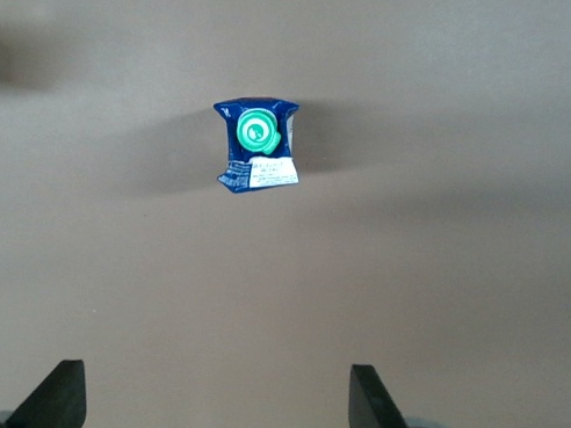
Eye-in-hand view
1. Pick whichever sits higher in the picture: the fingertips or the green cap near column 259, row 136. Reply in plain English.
The green cap near column 259, row 136 is higher in the picture.
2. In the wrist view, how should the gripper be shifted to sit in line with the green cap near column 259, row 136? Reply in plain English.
Shift 2 centimeters right and 11 centimeters up.
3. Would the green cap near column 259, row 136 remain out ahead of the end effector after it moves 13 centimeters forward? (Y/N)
Y
